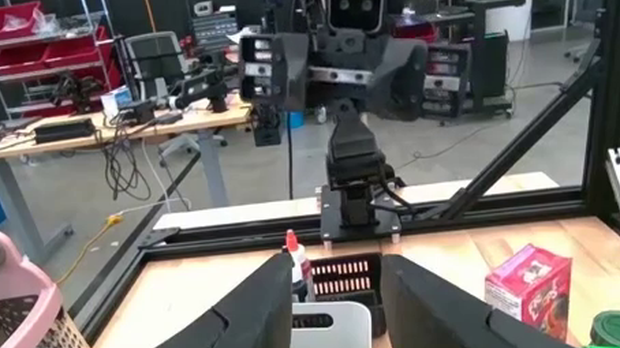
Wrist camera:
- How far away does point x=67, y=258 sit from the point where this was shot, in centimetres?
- The depth is 258.9 cm.
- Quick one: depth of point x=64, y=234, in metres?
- I'd estimate 2.867 m.
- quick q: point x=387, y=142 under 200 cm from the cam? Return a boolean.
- False
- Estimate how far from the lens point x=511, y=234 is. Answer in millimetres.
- It's about 668 mm away.
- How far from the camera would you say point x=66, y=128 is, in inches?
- Depth: 80.4 in.
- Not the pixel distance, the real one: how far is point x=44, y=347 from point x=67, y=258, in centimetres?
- It's about 263.8 cm.
